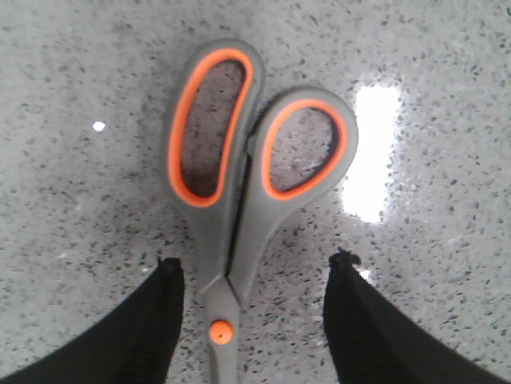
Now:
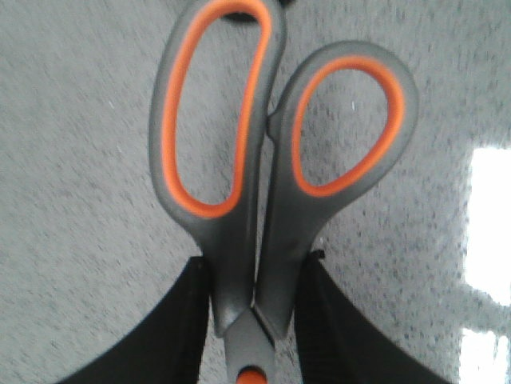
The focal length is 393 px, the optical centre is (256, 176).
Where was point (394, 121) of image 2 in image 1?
moved
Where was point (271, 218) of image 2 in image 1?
moved
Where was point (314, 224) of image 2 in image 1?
moved
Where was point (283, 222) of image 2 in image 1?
moved
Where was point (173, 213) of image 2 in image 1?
moved
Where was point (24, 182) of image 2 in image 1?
out of view
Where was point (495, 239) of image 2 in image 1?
[377, 93]
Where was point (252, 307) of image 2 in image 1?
moved
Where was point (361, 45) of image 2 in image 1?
moved
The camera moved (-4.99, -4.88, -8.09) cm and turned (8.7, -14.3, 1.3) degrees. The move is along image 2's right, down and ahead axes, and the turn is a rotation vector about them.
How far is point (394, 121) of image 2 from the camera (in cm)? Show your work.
Same point in image 1: it moved, so can't triangulate
Depth by eye ~ 11.8 cm
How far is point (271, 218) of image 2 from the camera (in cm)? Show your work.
Same point in image 1: it moved, so can't triangulate
Depth by eye ~ 11.6 cm
